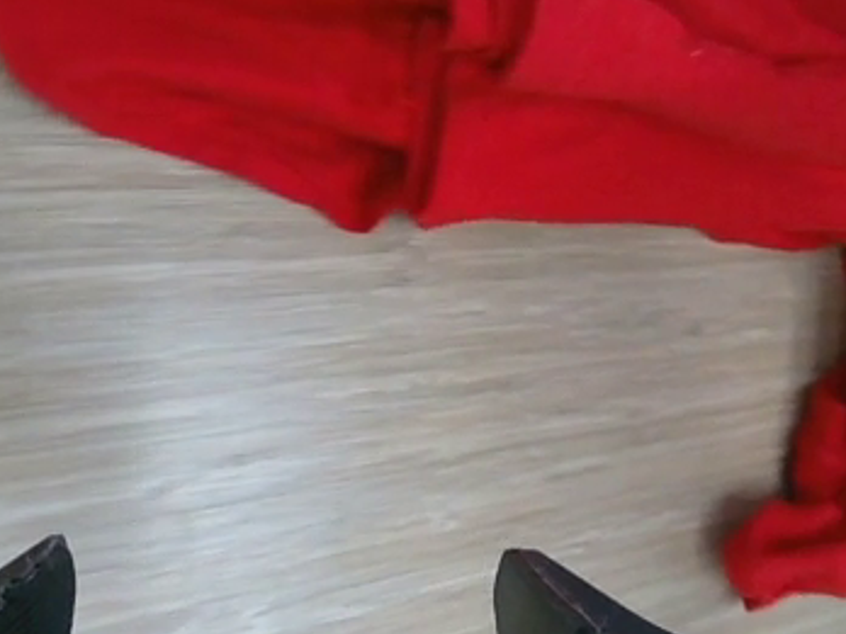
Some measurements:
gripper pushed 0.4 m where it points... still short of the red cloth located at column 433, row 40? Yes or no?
no

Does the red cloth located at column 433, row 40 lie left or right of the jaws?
right

